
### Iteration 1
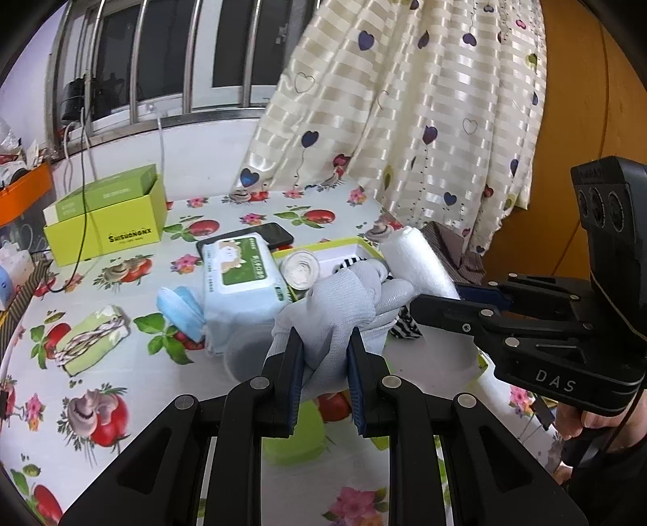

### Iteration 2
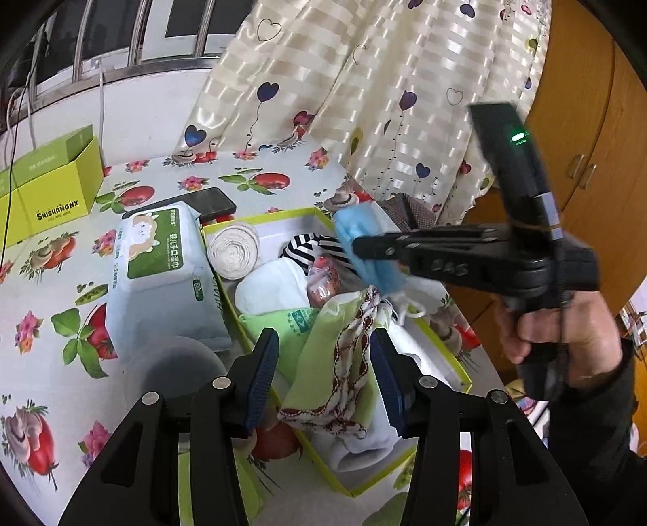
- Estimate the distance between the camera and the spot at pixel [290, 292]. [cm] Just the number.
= 20.7
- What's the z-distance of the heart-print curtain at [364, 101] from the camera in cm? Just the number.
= 48.9
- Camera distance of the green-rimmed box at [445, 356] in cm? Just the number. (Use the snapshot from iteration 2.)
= 20.9
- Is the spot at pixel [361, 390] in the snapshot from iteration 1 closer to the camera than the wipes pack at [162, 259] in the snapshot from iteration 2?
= Yes
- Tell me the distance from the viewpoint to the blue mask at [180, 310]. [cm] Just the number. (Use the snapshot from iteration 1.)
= 25.1
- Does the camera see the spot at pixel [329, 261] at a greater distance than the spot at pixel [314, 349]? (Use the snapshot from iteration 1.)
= Yes
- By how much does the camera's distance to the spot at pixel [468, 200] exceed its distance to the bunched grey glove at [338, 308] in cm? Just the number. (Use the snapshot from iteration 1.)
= 60.6
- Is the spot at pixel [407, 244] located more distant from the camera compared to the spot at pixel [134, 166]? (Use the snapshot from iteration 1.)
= No
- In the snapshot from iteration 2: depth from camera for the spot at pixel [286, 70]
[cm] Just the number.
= 34.2
